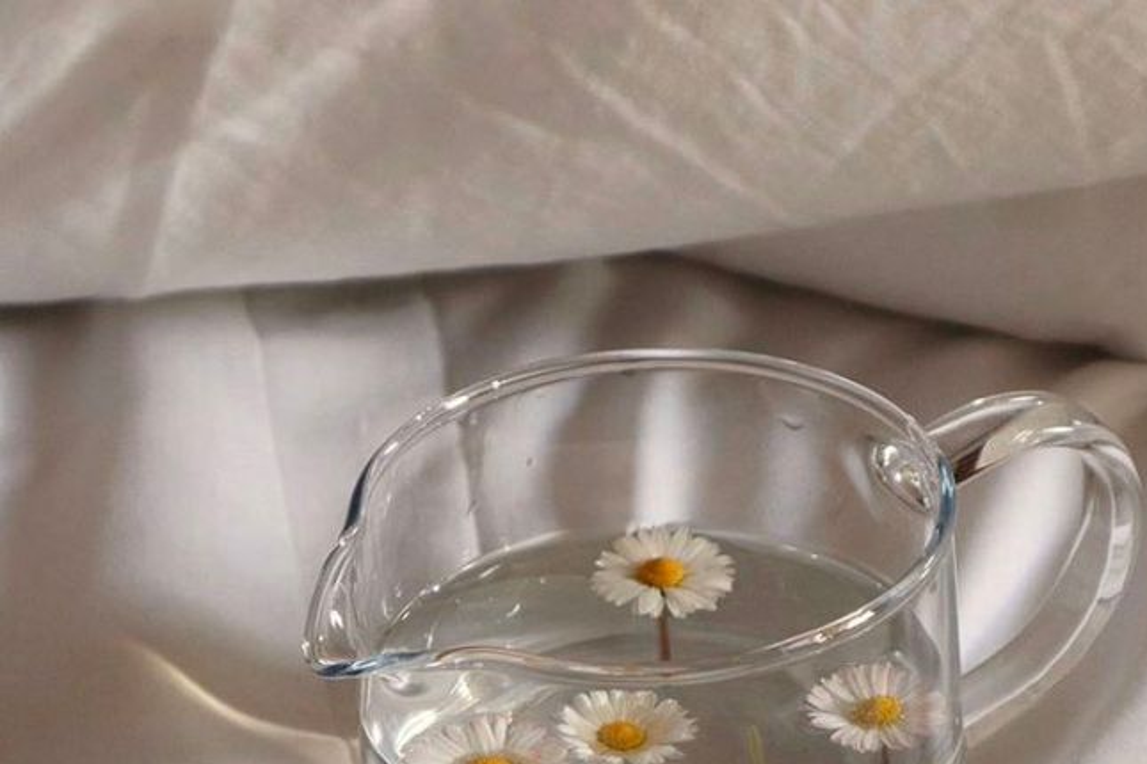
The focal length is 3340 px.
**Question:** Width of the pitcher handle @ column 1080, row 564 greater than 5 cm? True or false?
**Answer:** False

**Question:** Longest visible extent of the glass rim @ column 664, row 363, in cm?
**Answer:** 9.3 cm

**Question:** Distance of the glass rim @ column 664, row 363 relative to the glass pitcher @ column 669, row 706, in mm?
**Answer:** 83 mm

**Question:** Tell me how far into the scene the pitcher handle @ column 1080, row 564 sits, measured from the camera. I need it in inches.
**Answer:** 21.1 in

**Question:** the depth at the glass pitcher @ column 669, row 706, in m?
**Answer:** 0.469 m

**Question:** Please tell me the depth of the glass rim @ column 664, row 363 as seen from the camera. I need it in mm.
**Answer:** 530 mm

